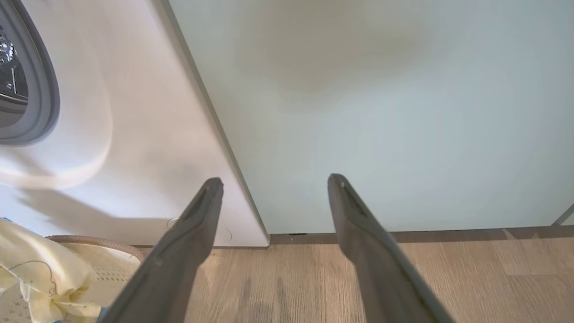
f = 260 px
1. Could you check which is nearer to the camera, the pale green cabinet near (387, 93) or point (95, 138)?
The pale green cabinet near (387, 93).
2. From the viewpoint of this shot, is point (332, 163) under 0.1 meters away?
No.
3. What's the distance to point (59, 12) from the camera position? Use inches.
Roughly 7.7 inches.
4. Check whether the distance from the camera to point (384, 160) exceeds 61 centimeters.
No.
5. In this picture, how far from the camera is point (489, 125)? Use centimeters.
Roughly 24.5 centimeters.
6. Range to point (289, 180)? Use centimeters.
Roughly 32.0 centimeters.
